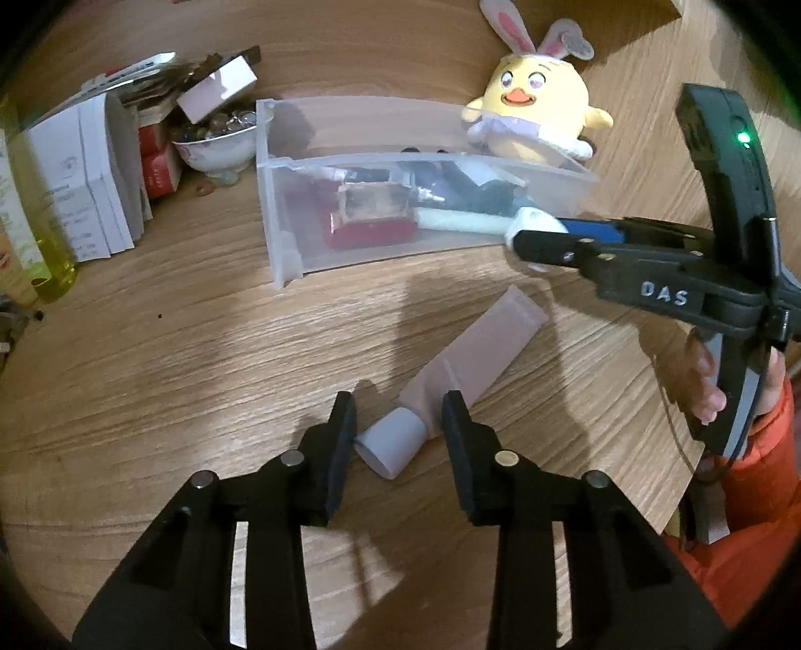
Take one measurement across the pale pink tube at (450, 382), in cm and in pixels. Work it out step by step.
Actual size ~ 2.8 cm
Edge pixels: (430, 361), (472, 405)
Apparent size = sqrt((472 - 430)**2 + (405 - 361)**2) = 61 px
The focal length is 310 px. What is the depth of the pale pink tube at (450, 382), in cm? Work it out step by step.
Depth = focal length * actual size / apparent size = 310 * 2.8 / 61 = 14.2 cm
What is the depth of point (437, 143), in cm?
29.5
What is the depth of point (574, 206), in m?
0.225
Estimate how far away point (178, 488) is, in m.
0.092
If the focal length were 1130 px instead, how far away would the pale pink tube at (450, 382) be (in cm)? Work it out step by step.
Depth = focal length * actual size / apparent size = 1130 * 2.8 / 61 = 51.9 cm
